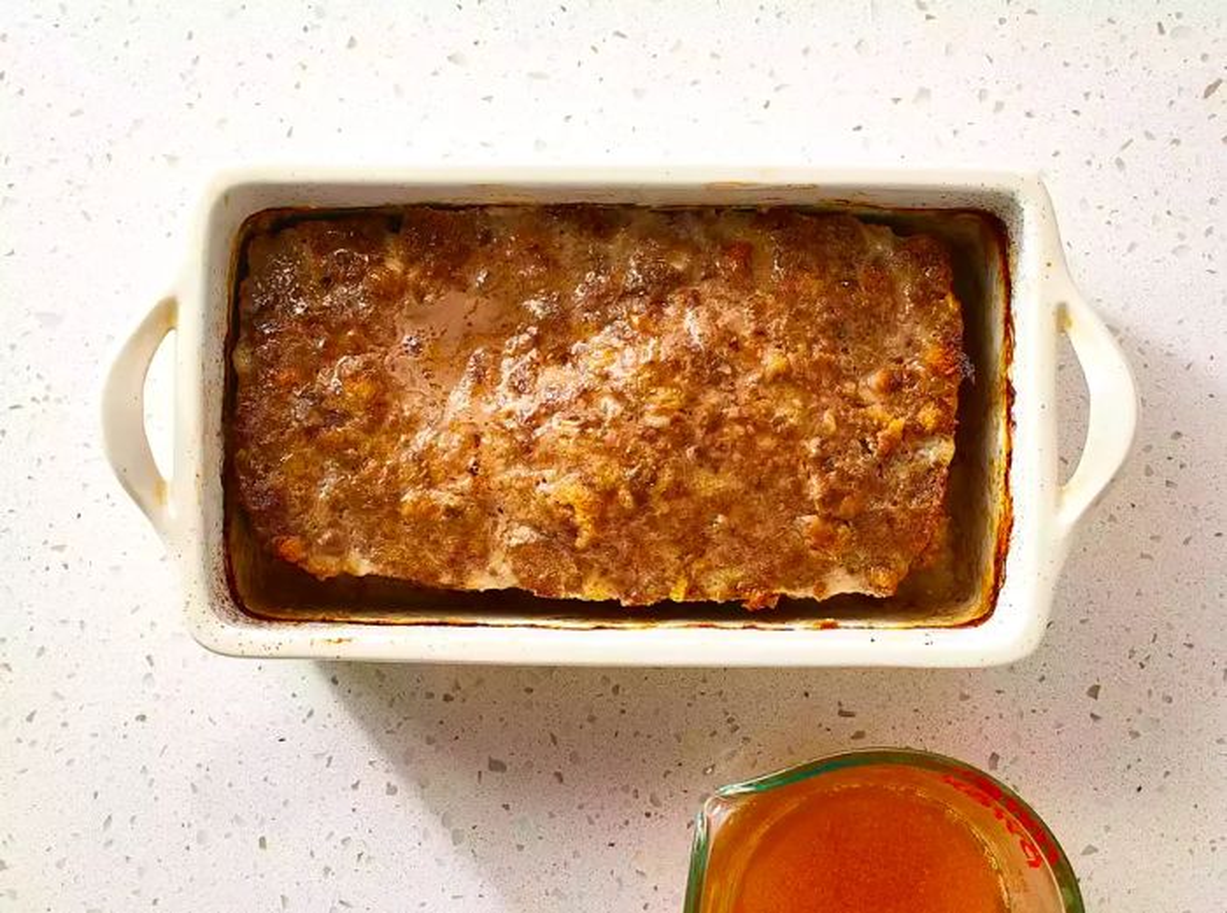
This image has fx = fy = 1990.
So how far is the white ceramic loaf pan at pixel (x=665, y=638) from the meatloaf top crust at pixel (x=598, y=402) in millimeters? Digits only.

73

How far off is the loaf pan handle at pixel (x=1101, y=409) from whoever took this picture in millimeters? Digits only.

581

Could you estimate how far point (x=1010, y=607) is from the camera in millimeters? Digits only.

581

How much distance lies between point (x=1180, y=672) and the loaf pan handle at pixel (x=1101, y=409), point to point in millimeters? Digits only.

111

